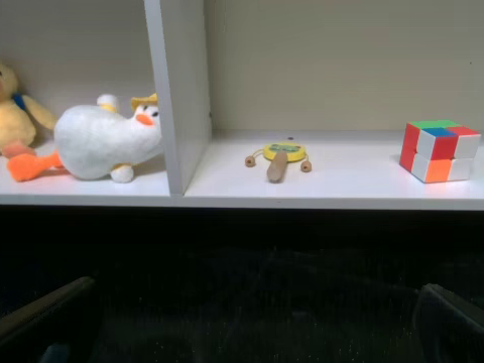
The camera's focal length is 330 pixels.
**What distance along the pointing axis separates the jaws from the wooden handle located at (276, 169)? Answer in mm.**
234

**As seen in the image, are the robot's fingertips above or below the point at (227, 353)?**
Above.

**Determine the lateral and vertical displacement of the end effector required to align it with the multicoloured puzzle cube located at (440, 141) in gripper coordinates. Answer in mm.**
168 to the right / 38 down

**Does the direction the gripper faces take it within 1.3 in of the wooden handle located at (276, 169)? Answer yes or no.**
No.

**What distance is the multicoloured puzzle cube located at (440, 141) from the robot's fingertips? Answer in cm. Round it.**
28

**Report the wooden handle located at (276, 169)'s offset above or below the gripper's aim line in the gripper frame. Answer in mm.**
74 down

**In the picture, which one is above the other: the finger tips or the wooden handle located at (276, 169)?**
The wooden handle located at (276, 169).

